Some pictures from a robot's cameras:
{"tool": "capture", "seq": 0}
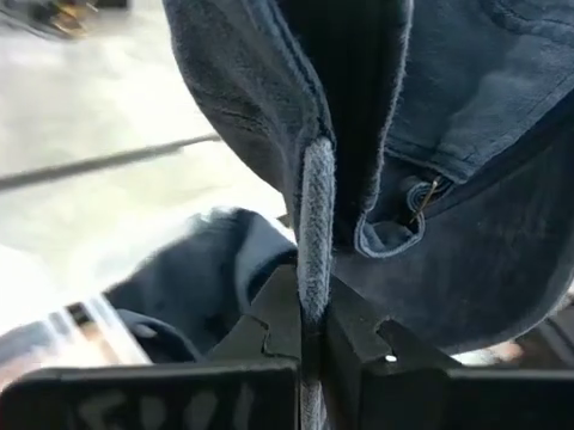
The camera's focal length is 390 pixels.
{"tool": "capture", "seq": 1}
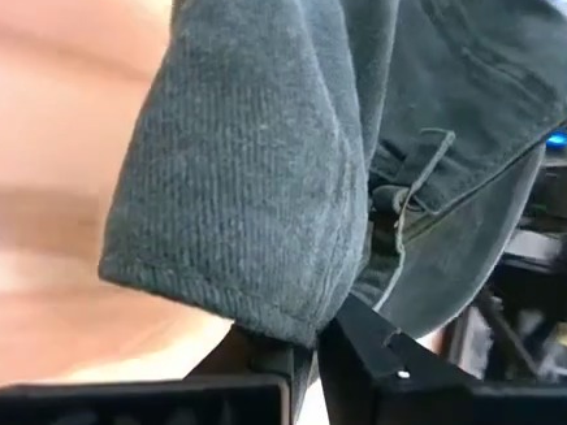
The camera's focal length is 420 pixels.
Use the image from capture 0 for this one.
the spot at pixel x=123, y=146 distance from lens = 81.1 in
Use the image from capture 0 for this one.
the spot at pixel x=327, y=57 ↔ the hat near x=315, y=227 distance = 1.6 in
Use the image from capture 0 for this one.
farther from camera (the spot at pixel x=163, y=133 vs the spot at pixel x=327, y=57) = the spot at pixel x=163, y=133
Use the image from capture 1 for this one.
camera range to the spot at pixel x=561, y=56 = 7.2 in
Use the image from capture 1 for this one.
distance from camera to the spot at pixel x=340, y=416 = 3.0 in
